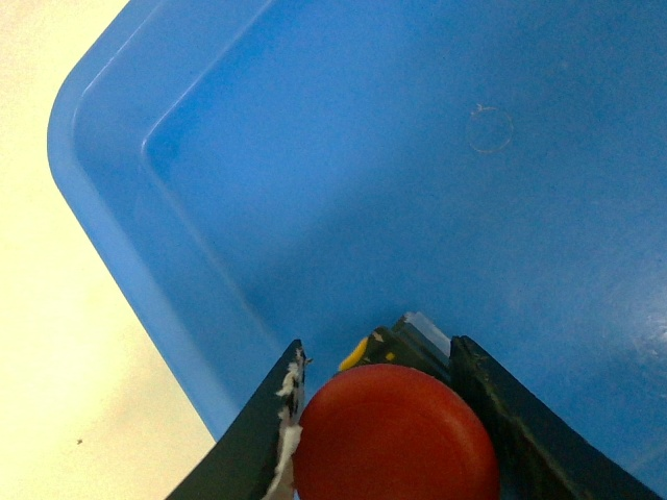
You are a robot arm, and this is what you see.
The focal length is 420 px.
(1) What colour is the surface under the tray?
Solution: Pale cream or light yellow
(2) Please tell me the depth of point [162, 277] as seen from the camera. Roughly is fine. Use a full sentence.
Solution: From the lens, point [162, 277] is about 6 in away.
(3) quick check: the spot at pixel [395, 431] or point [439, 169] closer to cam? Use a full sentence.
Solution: Of the spot at pixel [395, 431] and point [439, 169], the one in front from the camera's view is the spot at pixel [395, 431].
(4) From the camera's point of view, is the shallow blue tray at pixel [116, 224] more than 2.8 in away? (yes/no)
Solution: Yes.
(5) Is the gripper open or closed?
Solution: Partly open, around an object
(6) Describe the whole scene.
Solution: A blue tray with a rounded corner and raised edges sits on a pale cream surface. At the bottom of the view, dark gripper fingers are on either side of an object with a round, reddish-orange face. A dark part with a bit of yellow and a clear or pale piece shows just beyond it, and the rest of the visible tray is mostly empty.
